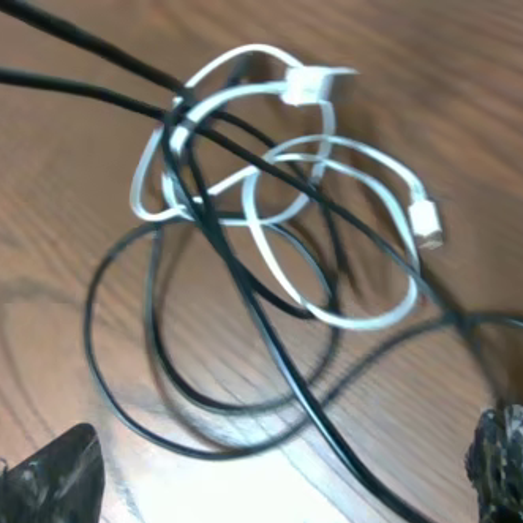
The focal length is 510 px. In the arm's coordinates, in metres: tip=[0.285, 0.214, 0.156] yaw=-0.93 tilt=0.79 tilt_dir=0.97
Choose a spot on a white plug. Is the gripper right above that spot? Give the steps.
White plug: pixel (312, 78)
Where the gripper would land: (380, 458)
Error right in the picture ≈ -0.026 m
Error up in the picture ≈ 0.214 m
Picture right, in the arm's axes = (cos(yaw), sin(yaw)) = (cos(-0.93), sin(-0.93)) = (0.598, -0.802)
Picture up, in the arm's axes = (-sin(yaw), cos(yaw)) = (0.802, 0.598)
Move = error right × picture right + error up × picture up = -0.026 × (0.598, -0.802) + 0.214 × (0.802, 0.598) = (0.156, 0.149) m
Goal = tip + move = (0.285, 0.214) + (0.156, 0.149) = (0.441, 0.363) m
Distance to move = √(0.156² + 0.149²) = 0.216 m
Lined up (within 0.02 m)? 0.216 ≥ 0.02, so no
